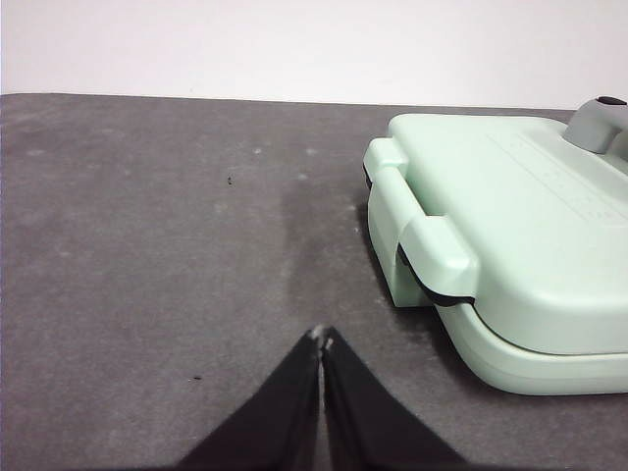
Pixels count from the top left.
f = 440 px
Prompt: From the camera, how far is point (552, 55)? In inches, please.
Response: around 27.5 inches

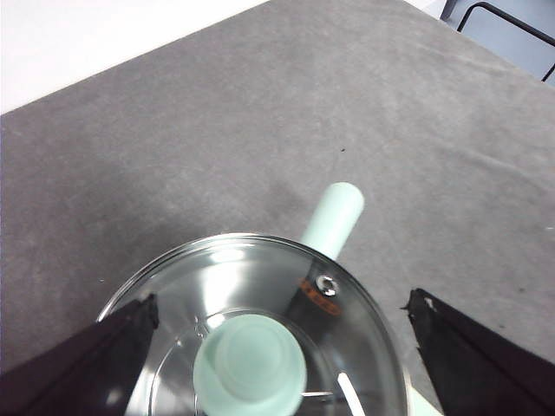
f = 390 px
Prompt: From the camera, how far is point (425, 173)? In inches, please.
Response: around 18.9 inches

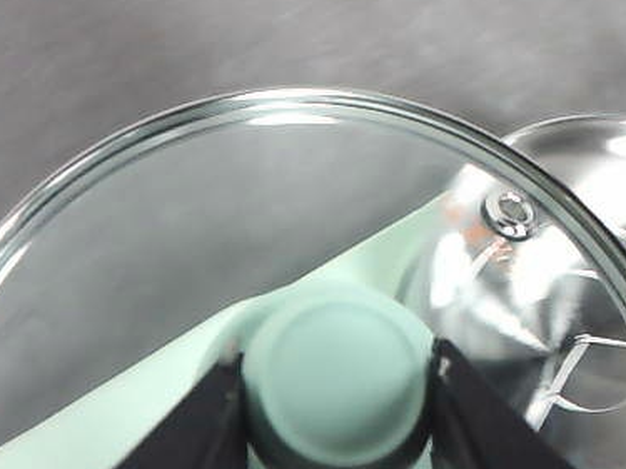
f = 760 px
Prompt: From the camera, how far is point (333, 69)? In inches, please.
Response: around 18.3 inches

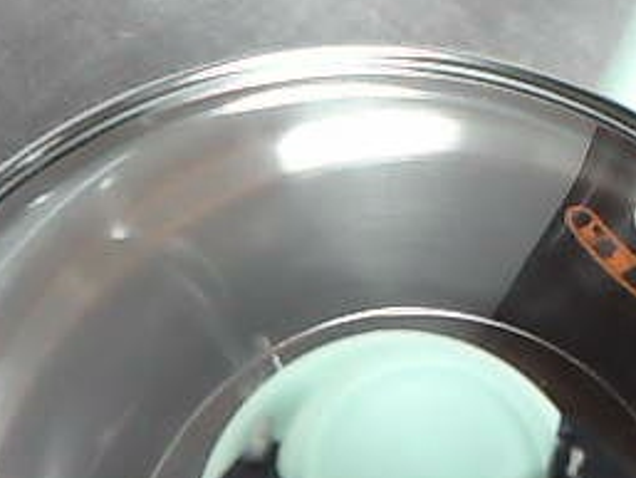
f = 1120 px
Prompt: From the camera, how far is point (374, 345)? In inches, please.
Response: around 4.8 inches

